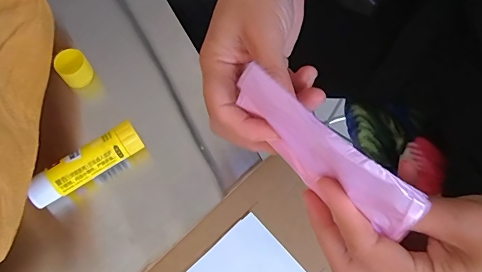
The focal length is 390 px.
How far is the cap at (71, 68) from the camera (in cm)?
39.3
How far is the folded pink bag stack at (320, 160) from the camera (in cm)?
20.9
